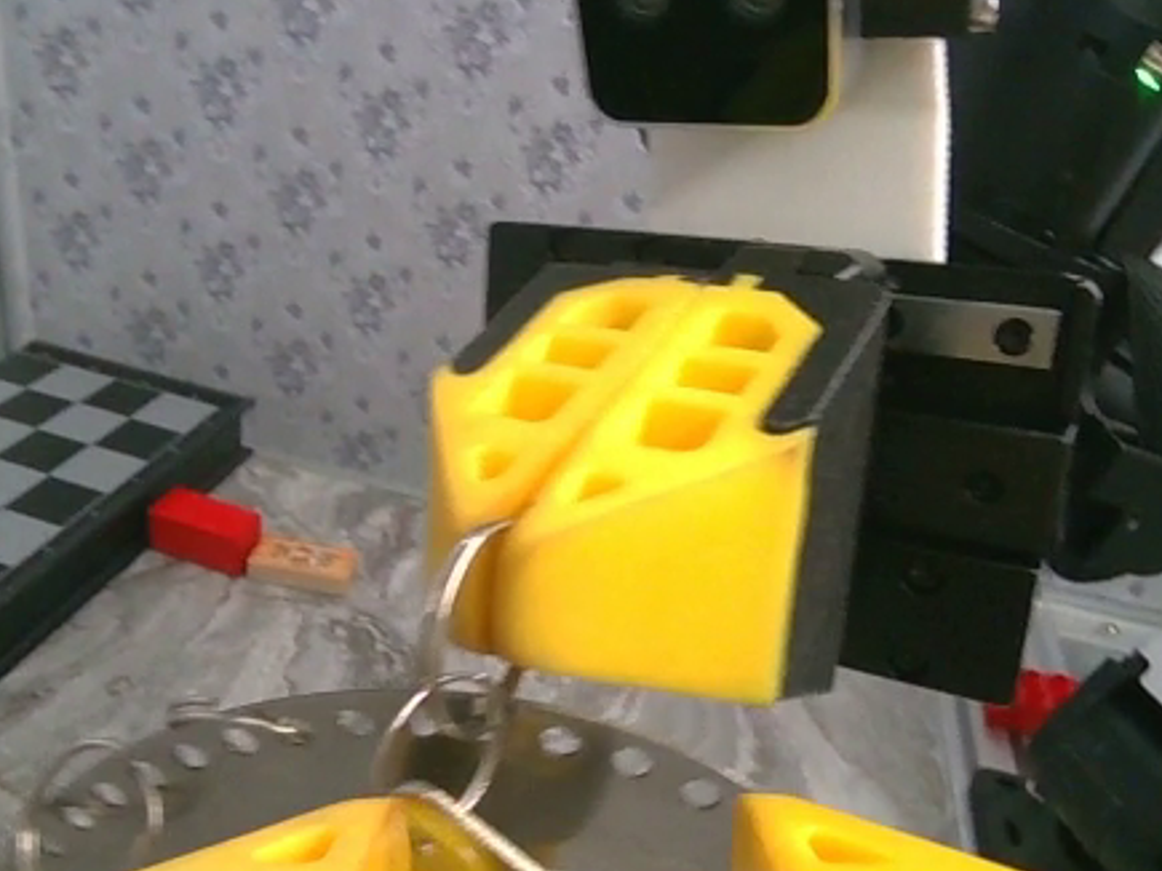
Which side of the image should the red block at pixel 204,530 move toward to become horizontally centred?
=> right
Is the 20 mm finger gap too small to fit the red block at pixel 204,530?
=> yes
